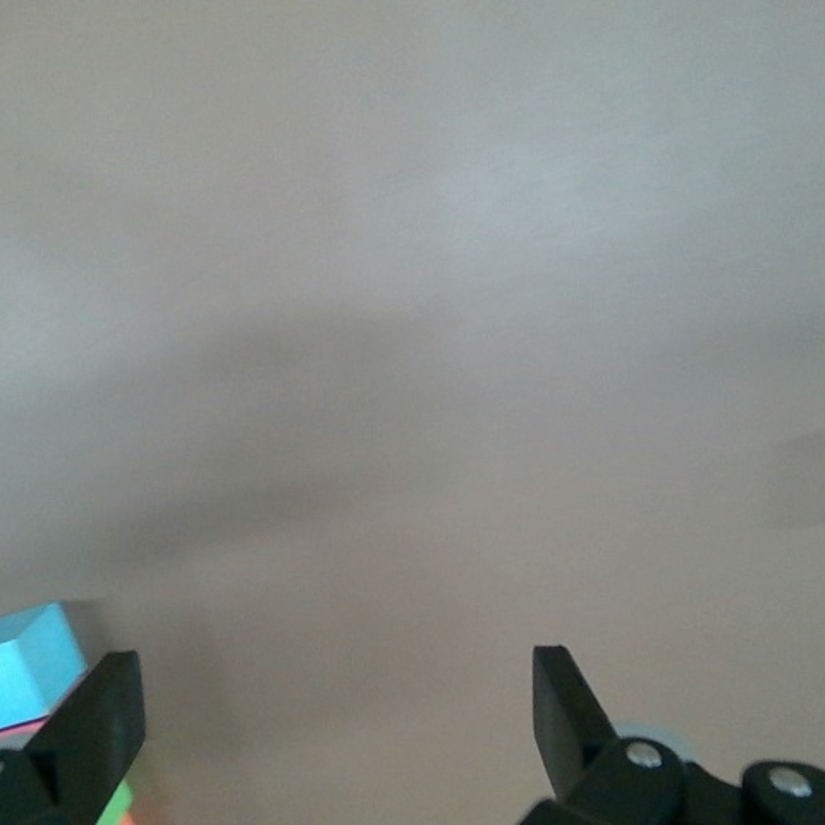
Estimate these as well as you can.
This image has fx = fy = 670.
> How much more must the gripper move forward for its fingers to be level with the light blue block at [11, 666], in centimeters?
28.0 centimeters
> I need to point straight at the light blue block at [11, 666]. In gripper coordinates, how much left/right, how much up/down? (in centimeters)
24.5 centimeters left / 14.7 centimeters down
